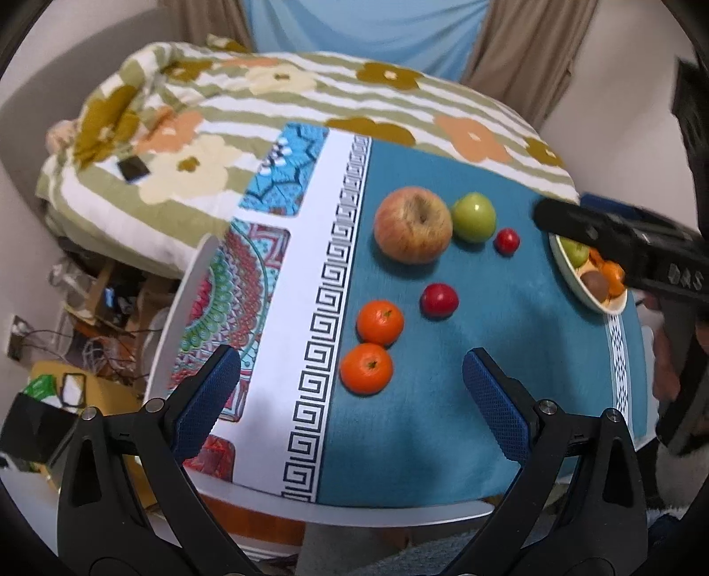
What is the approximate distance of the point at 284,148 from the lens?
323 millimetres

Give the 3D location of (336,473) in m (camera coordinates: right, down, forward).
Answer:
(-0.012, 0.149, 0.161)

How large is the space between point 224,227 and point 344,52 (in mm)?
1308

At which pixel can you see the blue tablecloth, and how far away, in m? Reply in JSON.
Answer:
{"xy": [432, 391], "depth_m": 0.205}

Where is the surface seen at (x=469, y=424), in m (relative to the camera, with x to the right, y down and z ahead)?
(0.100, 0.131, 0.193)

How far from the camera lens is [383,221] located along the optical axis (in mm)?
223

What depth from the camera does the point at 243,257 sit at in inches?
9.40

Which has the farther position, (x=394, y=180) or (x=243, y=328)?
(x=394, y=180)

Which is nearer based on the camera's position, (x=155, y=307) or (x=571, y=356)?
(x=571, y=356)

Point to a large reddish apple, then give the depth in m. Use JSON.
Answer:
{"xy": [413, 231], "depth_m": 0.214}

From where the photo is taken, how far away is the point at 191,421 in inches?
2.50

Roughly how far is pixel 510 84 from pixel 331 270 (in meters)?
1.562

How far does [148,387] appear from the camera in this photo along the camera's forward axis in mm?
134

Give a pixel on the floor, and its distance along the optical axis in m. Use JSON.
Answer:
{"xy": [137, 348], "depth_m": 0.579}

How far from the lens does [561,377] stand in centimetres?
22.3

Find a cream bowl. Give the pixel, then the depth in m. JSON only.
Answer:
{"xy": [586, 297], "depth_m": 0.249}

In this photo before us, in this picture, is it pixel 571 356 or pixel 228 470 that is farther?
pixel 571 356

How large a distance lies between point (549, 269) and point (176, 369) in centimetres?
42.7

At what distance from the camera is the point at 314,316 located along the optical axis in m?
0.223

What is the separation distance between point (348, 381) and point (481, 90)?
1558 mm

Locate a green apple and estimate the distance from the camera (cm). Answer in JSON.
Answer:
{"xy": [473, 217], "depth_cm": 25.4}

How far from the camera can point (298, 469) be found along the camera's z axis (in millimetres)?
157
